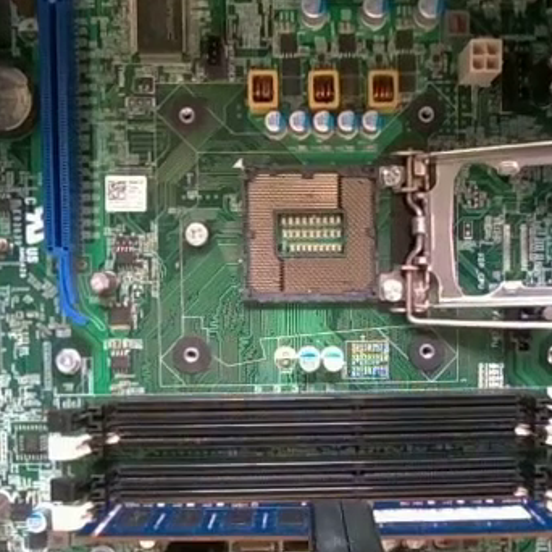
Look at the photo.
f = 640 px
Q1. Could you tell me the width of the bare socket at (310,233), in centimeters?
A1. 4.0

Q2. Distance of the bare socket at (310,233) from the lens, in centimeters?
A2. 20.2

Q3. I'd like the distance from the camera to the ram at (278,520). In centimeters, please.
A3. 18.6

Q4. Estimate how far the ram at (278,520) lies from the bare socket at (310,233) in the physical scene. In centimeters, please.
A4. 8.8

